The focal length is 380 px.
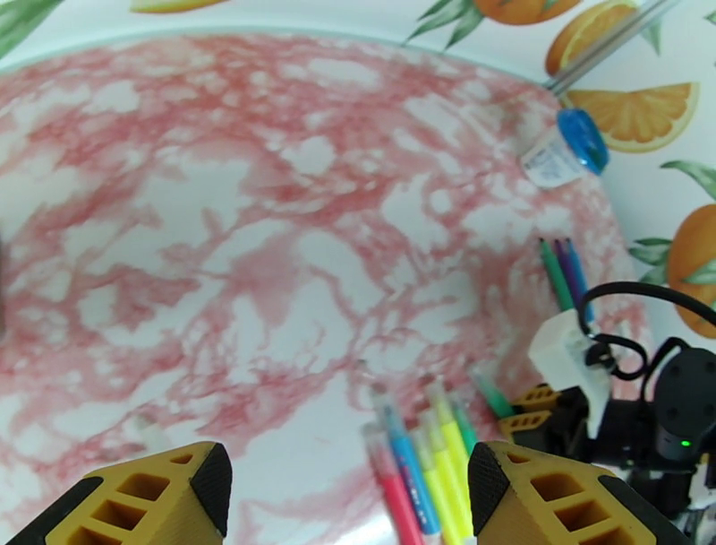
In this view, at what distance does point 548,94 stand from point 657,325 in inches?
20.84

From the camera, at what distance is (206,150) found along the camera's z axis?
0.272 metres

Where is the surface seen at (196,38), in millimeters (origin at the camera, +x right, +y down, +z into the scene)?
(-156, -242, 299)

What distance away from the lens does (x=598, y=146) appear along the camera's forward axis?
1.233 ft

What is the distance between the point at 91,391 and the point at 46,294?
0.073m

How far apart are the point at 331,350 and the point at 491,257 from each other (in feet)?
0.668

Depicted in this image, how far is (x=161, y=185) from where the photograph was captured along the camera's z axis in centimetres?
24.9

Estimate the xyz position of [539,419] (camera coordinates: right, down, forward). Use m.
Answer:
(0.157, 0.118, 0.269)

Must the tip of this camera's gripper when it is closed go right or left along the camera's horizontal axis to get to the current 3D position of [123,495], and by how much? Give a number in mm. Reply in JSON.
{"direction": "left", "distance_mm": 50}

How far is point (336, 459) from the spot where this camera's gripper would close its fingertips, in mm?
176

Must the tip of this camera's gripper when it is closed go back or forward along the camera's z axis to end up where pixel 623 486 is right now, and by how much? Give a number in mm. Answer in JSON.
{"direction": "back", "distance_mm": 36}

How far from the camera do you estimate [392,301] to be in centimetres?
30.5

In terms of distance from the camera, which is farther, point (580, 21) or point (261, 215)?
point (580, 21)

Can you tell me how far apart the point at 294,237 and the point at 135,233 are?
0.120 metres

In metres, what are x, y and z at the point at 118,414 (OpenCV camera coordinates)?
(-0.147, 0.086, 0.194)

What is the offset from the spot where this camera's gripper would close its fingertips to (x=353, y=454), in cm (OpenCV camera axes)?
(0.0, 7.9, 16.3)

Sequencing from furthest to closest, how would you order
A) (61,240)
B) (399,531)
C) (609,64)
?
1. (609,64)
2. (399,531)
3. (61,240)

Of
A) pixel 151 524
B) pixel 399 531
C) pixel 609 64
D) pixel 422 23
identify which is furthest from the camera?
pixel 609 64

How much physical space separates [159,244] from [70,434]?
0.147 metres

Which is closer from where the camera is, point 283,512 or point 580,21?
point 283,512

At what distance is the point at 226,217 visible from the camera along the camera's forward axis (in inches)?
10.47

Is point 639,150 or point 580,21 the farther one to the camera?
point 639,150

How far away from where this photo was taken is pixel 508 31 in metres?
0.478

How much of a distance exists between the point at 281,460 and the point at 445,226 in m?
0.254

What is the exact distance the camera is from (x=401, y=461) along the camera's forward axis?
10.09 inches

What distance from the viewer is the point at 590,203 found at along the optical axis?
1.766 feet

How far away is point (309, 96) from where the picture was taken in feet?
1.096
